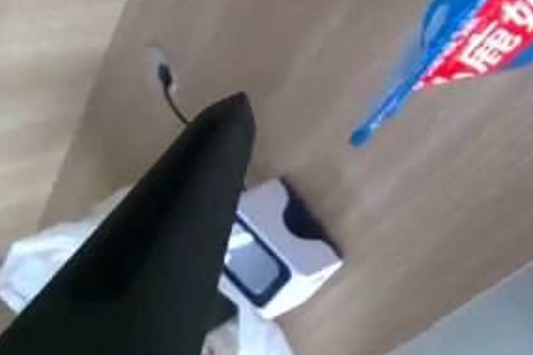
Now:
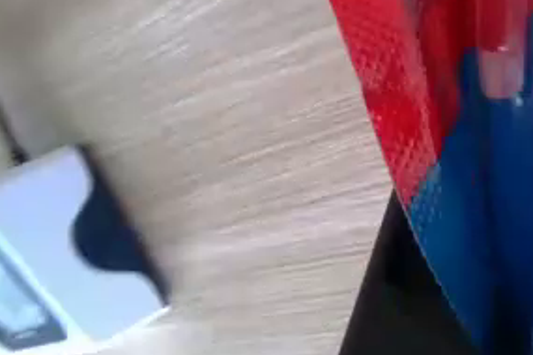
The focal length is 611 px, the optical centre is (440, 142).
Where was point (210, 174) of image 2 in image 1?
[347, 163]
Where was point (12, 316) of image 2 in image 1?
[258, 282]
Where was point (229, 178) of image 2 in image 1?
[357, 160]
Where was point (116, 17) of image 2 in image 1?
[286, 96]
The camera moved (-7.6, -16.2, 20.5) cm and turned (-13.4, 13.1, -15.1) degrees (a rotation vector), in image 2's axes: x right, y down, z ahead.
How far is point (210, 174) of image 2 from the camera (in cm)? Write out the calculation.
In image 1: (347, 163)
Lens distortion: small
Corrected for the turn = (347, 163) rotated by (13.4, -13.1, 15.1) degrees = (210, -31)
Shift in y = -31 - 174 = -205 px
Pixels from centre = -31 - 142 = -173 px
Depth = (focal length * move down - pixels from centre * move ahead) / shift = (611 * (-16.2) - (-173) * 20.5) / (-205) = (-9898.2 - (-3546.5)) / (-205) = -6351.7 / (-205) = 31.0 cm
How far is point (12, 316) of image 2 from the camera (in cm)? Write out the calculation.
In image 1: (258, 282)
Lens distortion: too large to triangulate
Depth by eye ~ 32.5 cm
